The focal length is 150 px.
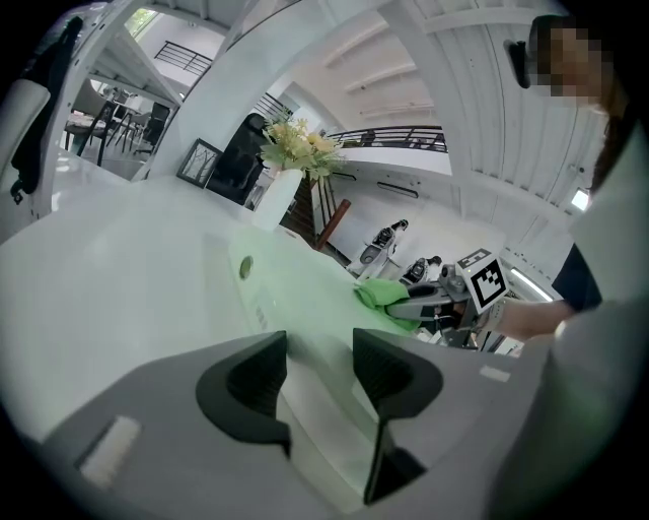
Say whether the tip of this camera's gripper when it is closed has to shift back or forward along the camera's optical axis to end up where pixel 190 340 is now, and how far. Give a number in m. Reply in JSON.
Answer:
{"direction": "back", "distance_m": 0.021}

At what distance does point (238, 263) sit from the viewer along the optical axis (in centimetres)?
17.8

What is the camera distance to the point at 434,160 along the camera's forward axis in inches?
82.72

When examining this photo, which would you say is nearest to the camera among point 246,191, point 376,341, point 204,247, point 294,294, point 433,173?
point 376,341

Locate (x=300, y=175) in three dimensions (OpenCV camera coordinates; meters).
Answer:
(-0.051, -0.215, 0.371)

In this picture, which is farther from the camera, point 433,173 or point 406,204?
point 406,204

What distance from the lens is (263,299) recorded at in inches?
4.84

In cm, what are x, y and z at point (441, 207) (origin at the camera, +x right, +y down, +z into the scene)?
(280.5, -114.4, 289.1)

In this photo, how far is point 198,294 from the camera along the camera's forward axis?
131 millimetres

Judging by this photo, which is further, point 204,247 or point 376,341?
point 204,247

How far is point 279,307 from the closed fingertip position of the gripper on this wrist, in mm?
42

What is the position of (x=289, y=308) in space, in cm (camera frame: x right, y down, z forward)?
(-2.3, 3.9, 11.2)

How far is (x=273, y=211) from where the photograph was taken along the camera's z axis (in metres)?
0.384

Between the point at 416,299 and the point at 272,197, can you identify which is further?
the point at 272,197

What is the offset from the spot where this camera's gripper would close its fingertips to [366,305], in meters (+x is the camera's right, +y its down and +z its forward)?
(0.062, 0.019, 0.109)

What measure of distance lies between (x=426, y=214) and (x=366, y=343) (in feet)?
13.349

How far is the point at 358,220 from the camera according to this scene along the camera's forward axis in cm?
429.4

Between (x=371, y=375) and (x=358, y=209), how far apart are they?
4693mm

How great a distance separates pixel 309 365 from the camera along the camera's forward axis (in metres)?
0.089

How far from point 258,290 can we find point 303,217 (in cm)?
342.9

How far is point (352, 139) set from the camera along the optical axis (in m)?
4.070

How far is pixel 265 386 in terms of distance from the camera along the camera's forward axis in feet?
0.203

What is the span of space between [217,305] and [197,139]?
0.611 metres

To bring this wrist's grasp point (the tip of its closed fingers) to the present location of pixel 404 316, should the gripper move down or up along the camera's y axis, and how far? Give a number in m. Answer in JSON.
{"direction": "down", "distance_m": 0.039}

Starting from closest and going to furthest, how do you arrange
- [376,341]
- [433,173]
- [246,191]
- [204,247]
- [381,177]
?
1. [376,341]
2. [204,247]
3. [246,191]
4. [433,173]
5. [381,177]

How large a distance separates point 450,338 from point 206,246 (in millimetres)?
420

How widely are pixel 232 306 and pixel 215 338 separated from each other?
4.5 centimetres
